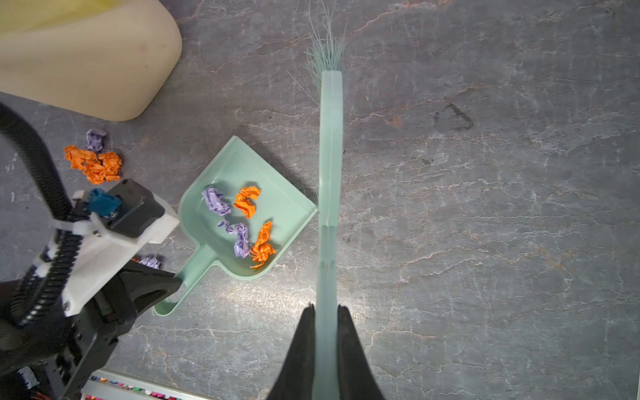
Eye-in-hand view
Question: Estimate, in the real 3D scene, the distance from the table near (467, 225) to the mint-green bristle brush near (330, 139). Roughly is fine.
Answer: It's about 11 inches.

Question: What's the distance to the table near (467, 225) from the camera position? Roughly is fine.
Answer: Approximately 11 inches.

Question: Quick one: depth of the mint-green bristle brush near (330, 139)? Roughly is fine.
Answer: 4 inches or so.

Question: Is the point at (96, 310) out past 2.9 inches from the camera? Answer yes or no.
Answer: yes

